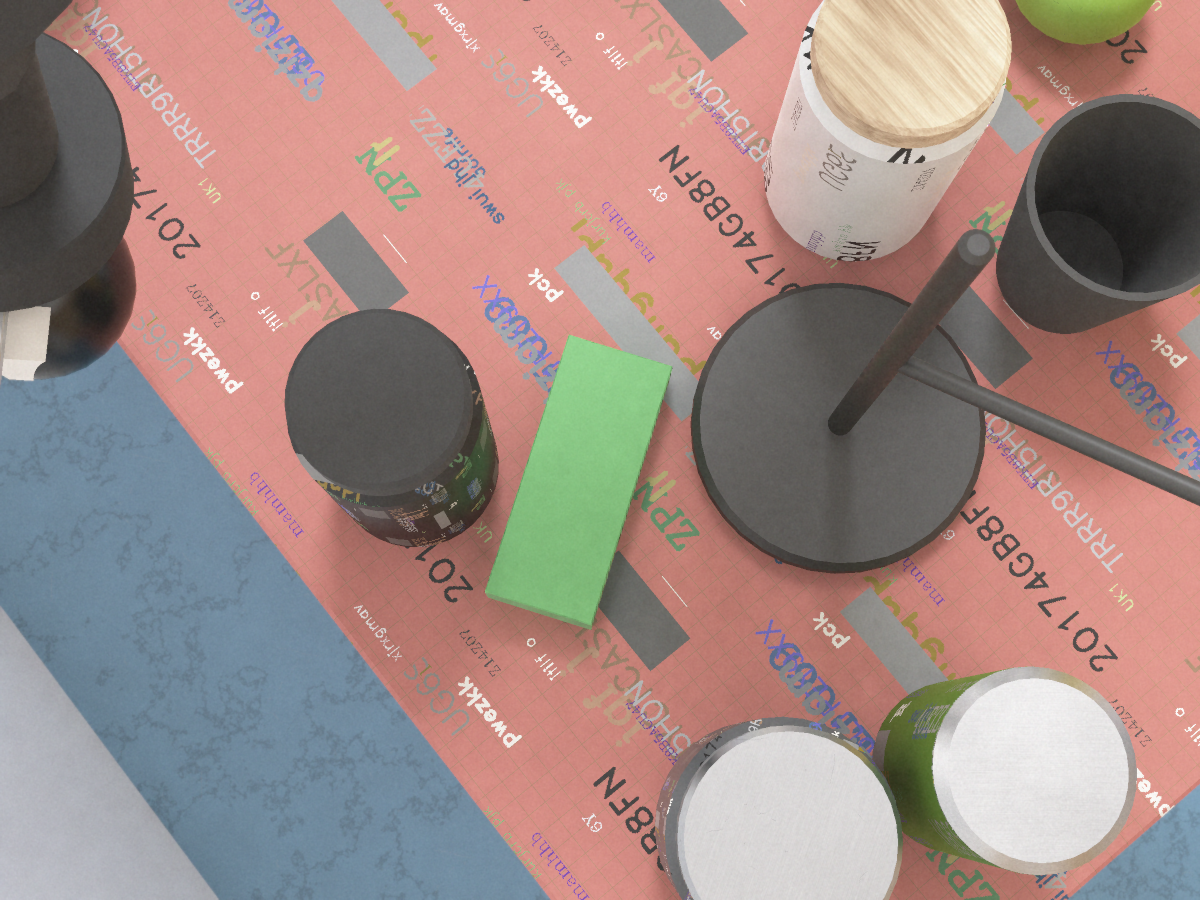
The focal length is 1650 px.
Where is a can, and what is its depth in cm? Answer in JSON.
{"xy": [1010, 769], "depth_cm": 52.6}
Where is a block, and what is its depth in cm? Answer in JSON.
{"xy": [579, 482], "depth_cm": 64.1}
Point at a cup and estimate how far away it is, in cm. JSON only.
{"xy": [1105, 215], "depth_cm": 67.6}
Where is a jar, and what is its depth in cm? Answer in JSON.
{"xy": [778, 816], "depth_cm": 53.8}
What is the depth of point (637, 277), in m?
0.681
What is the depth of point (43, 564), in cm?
157.5
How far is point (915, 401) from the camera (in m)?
0.659
